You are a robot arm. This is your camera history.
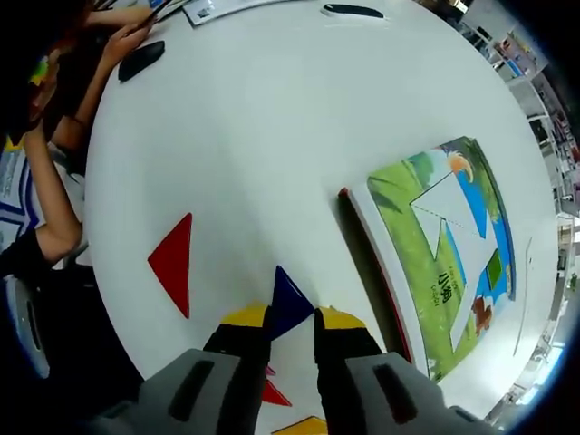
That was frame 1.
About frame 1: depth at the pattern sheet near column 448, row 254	10 centimeters
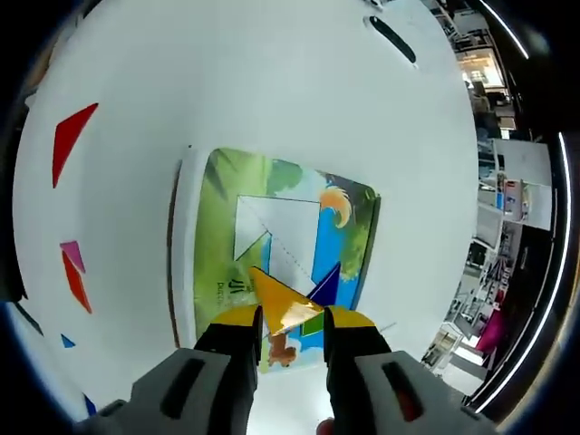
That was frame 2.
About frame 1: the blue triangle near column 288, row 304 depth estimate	12 centimeters
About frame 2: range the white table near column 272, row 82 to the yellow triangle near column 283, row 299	17 centimeters
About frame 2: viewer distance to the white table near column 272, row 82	13 centimeters
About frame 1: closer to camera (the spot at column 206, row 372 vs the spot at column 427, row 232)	the spot at column 206, row 372
